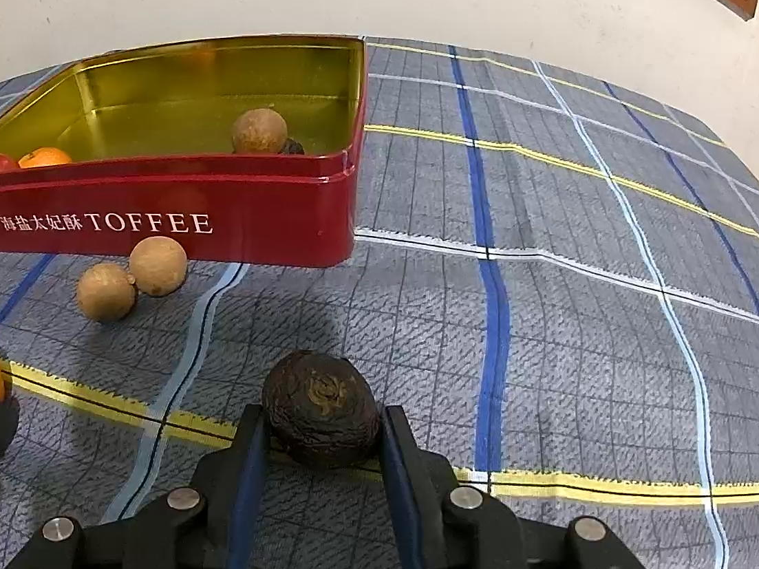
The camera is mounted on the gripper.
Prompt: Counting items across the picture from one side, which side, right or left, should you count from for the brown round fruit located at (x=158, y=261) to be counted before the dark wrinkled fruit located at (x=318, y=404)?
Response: left

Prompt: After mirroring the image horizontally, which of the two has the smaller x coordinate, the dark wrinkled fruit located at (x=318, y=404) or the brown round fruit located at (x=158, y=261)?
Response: the dark wrinkled fruit

